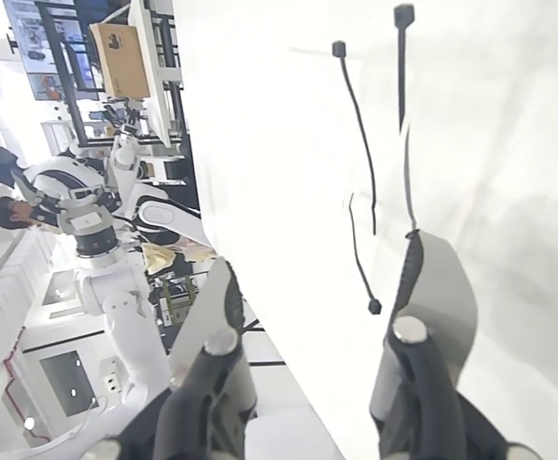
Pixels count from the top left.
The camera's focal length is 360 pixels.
Please tell me whether point (1, 393) or point (240, 12) is farther from the camera. point (1, 393)
Am I right that point (375, 157) is closer to the camera than point (342, 325), or not? Yes or no? yes
How far back from the lens is point (278, 257)? I need it in cm. approx. 35.4 centimetres
hey which is further back, point (31, 137) or point (474, 45) point (31, 137)
